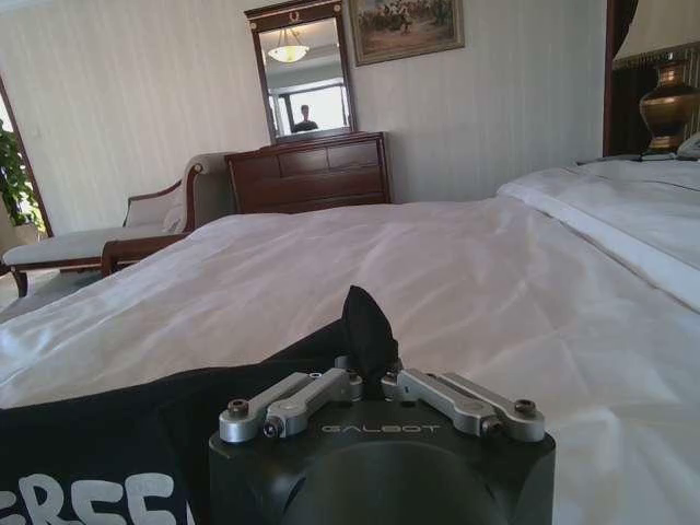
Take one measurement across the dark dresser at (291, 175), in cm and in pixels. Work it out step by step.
Physical size ≈ 111.0 cm
Edge pixels: (233, 182), (387, 166)
Size in pixels = √((387 - 233)² + (182 - 166)²) = 155 px
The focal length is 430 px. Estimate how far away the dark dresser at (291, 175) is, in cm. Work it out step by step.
Distance = focal length × physical size / size in pixels = 430 × 111.0 / 155 = 307.9 cm
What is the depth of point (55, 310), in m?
0.812
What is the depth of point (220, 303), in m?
0.693
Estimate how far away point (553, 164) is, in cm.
315.5
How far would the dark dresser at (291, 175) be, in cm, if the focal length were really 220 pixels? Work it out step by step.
Distance = focal length × physical size / size in pixels = 220 × 111.0 / 155 = 157.5 cm
